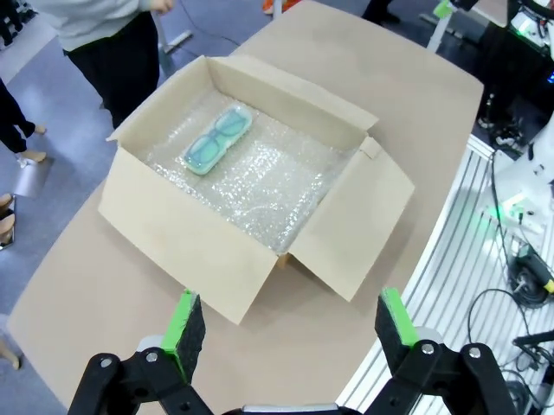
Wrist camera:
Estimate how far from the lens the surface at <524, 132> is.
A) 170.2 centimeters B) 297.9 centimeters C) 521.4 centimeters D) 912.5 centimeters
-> A
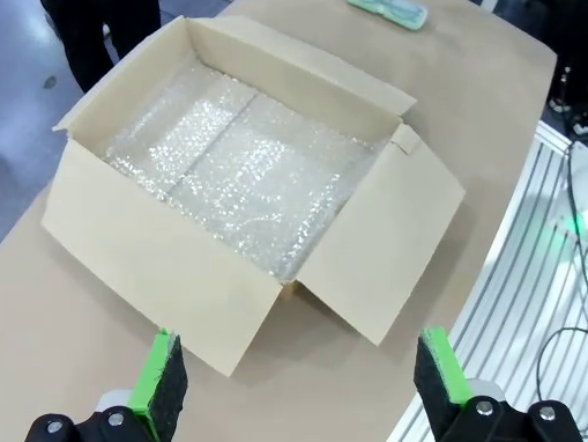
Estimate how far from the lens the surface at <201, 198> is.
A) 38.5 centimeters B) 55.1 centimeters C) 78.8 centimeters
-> B
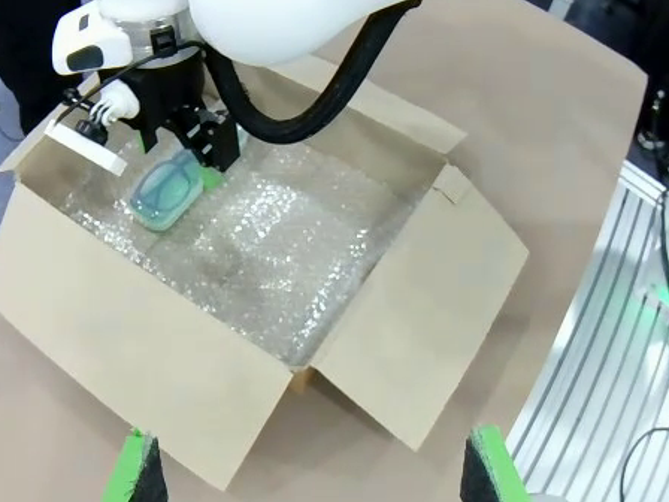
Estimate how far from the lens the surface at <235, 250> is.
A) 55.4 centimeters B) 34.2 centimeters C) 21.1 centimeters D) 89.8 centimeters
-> A
